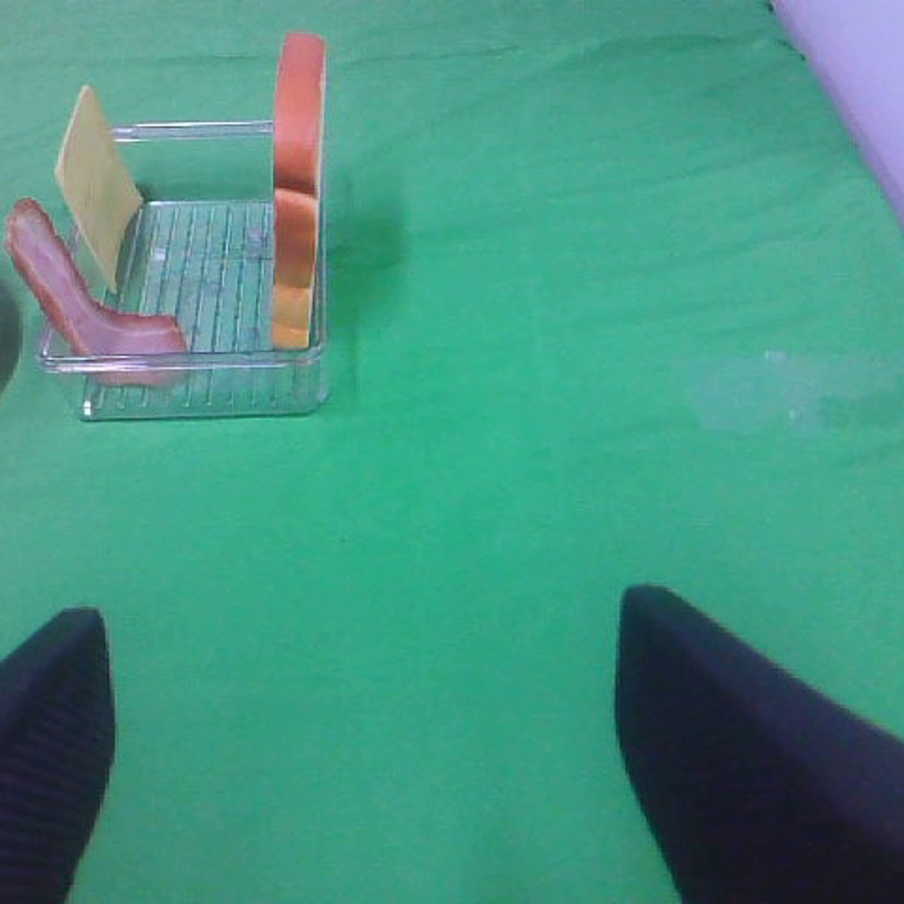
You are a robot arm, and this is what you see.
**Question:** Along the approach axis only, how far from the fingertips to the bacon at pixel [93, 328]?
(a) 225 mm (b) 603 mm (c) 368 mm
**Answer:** c

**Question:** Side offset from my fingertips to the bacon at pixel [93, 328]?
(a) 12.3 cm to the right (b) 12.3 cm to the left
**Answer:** b

